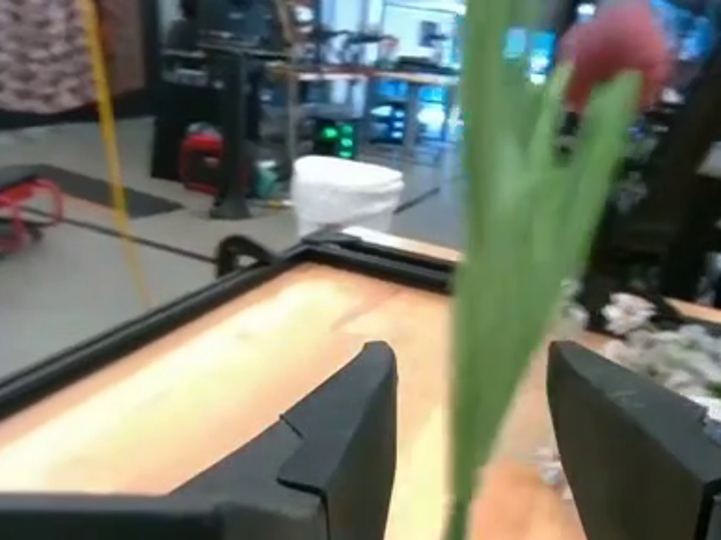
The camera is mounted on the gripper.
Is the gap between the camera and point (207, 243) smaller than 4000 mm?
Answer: yep
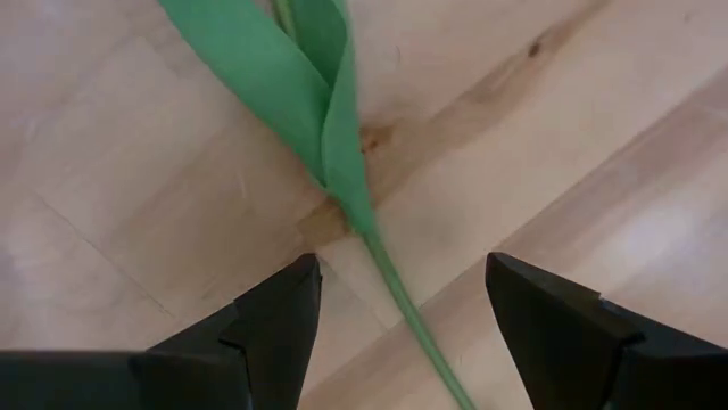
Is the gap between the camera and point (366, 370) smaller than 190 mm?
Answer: yep
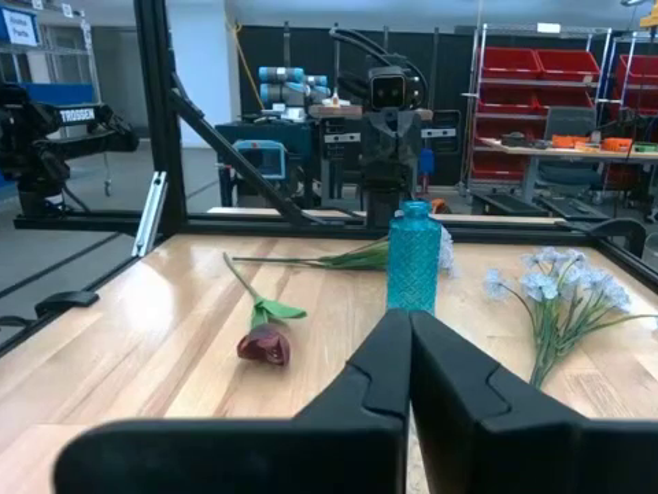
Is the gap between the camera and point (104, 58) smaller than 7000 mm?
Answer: yep
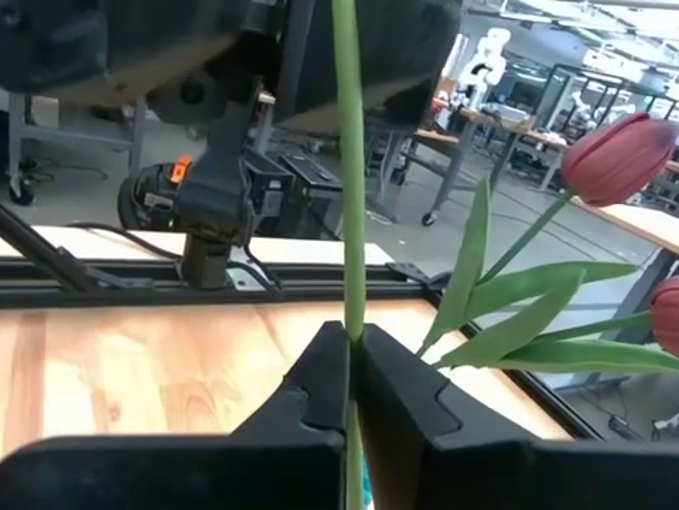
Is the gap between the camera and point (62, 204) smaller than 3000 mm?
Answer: yep
